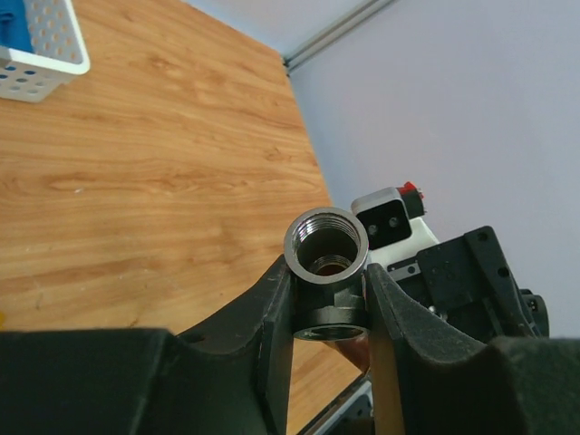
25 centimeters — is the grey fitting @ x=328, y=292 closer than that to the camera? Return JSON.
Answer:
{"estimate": true}
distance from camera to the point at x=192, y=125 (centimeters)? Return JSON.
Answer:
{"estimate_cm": 59.3}
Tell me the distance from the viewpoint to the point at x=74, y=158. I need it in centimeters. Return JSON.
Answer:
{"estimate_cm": 43.4}
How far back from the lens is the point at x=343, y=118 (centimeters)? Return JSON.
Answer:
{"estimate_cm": 91.2}
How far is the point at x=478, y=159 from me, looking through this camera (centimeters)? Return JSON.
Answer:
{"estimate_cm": 74.5}
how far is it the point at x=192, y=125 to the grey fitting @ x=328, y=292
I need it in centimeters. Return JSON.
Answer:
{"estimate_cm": 52.1}
